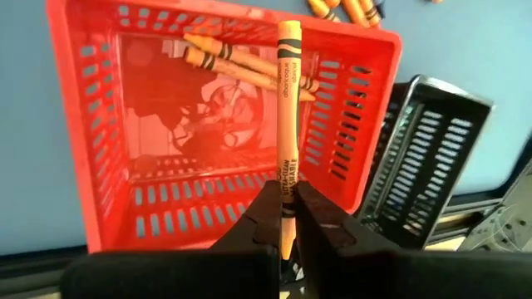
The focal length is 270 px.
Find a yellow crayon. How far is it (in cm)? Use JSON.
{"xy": [205, 42], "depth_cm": 14.2}
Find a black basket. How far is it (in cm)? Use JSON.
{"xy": [442, 117], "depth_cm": 24.4}
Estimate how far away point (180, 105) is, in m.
0.160
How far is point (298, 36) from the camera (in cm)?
9.4
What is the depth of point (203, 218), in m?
0.163
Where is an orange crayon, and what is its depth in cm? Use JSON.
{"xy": [200, 58], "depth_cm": 14.6}
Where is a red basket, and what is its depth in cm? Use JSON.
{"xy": [169, 188], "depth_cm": 17.3}
